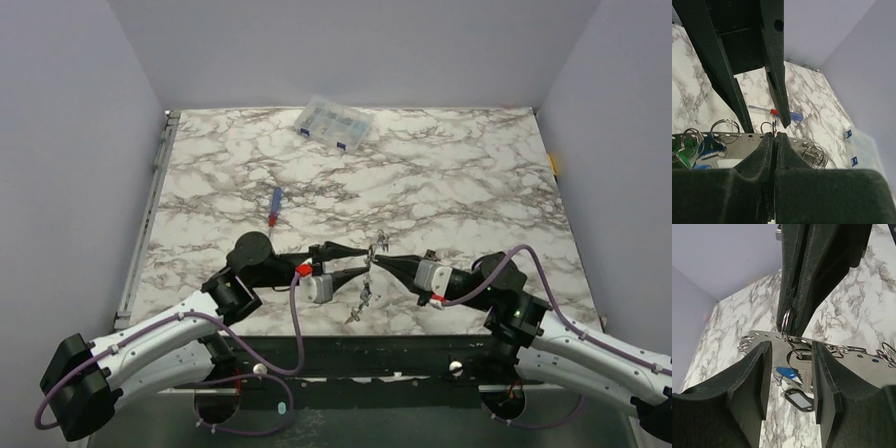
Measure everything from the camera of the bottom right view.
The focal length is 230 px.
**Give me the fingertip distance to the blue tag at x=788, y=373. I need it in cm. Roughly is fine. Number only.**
3

